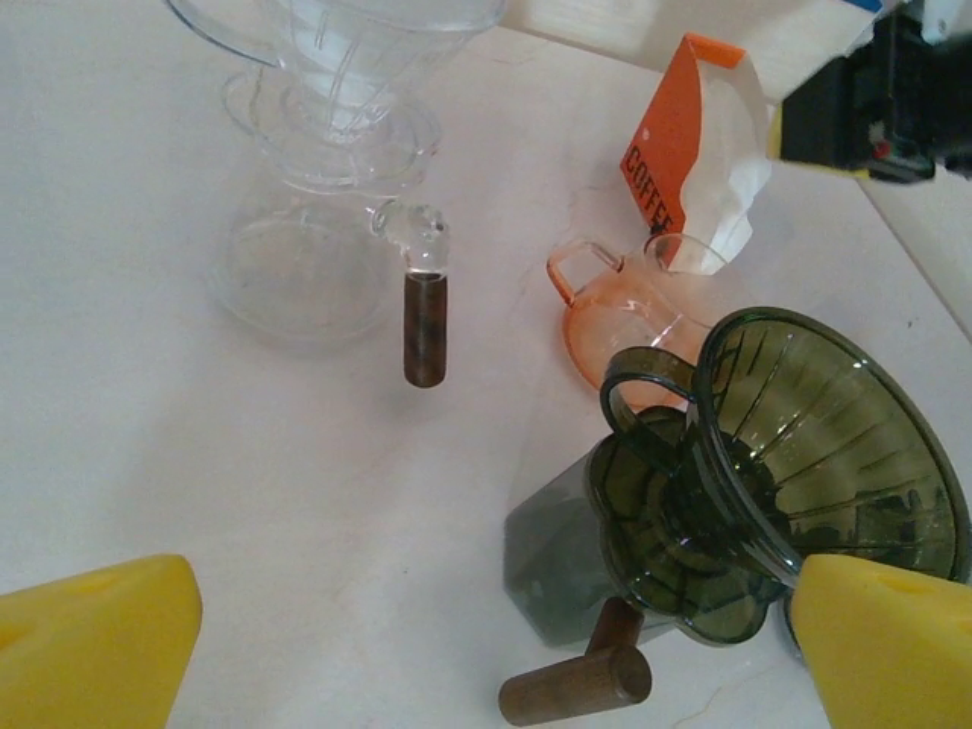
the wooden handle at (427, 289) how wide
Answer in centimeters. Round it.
2 centimeters
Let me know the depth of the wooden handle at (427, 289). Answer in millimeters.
276 millimeters
